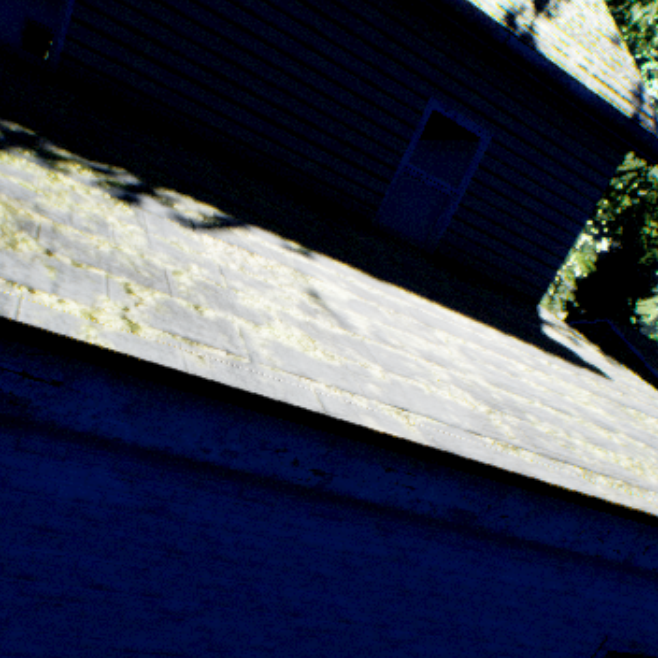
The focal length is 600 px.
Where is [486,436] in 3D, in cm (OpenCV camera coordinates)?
(75, 55, 303)

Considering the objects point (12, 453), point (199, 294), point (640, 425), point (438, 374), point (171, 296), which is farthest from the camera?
point (640, 425)

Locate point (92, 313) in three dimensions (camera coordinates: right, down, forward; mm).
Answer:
(-830, -52, 2016)

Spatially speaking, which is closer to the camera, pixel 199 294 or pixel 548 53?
pixel 199 294

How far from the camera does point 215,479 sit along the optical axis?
7.71 ft

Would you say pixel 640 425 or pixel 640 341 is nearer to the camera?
pixel 640 425

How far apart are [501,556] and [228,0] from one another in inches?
234

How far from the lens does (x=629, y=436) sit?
15.3 ft

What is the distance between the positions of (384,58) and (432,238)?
2.25 metres

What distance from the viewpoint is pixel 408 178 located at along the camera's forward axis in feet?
43.5

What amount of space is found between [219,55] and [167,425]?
18.2ft

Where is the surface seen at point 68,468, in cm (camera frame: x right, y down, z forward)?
(-98, 52, 207)

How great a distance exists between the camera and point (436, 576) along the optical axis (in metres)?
3.06

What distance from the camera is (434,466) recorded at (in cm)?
273

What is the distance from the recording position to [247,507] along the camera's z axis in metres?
2.45

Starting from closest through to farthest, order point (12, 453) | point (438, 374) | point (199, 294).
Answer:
point (12, 453) → point (199, 294) → point (438, 374)

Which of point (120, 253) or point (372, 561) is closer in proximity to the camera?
point (120, 253)

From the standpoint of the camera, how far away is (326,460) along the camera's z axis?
2.48m

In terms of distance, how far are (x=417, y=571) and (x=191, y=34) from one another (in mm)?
5773

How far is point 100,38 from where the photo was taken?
6094 mm

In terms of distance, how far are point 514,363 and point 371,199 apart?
142 inches

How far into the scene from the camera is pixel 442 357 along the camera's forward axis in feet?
12.9

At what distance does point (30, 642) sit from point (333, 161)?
6331 mm
